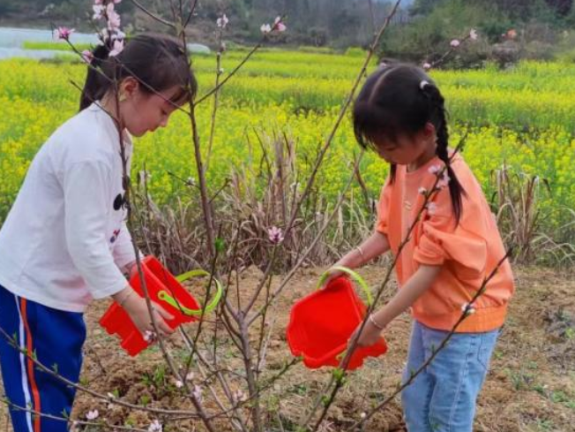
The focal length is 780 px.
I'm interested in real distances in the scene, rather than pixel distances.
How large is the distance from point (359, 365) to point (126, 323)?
1.88ft

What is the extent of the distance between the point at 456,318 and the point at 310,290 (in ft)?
6.26

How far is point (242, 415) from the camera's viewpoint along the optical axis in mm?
2381

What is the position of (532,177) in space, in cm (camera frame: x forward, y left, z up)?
(419, -129, 20)

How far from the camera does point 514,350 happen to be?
10.3ft

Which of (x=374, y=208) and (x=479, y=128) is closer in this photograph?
(x=374, y=208)

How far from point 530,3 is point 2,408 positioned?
808 inches

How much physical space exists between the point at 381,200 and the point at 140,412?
1072 millimetres

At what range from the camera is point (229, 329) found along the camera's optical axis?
1.56 meters

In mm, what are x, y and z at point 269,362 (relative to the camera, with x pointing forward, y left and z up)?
(2778, 64, -520)

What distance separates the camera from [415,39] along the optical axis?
1606 centimetres

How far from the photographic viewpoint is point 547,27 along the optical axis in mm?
20353

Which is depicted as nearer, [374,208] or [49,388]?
[49,388]

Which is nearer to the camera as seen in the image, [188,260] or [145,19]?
[188,260]

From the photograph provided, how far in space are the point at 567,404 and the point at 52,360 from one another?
1.75 meters

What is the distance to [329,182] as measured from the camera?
503 centimetres

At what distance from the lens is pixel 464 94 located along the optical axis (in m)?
11.2

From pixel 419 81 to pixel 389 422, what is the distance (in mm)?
1226

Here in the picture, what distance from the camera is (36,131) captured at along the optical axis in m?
5.93

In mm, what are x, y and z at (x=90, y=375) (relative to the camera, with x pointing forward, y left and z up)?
(2690, 684, -554)

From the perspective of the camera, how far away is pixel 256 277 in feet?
12.2

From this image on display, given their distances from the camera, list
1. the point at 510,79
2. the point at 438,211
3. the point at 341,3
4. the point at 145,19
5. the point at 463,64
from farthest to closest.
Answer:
1. the point at 341,3
2. the point at 463,64
3. the point at 510,79
4. the point at 145,19
5. the point at 438,211

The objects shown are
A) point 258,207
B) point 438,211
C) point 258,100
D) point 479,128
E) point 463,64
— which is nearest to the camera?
point 438,211
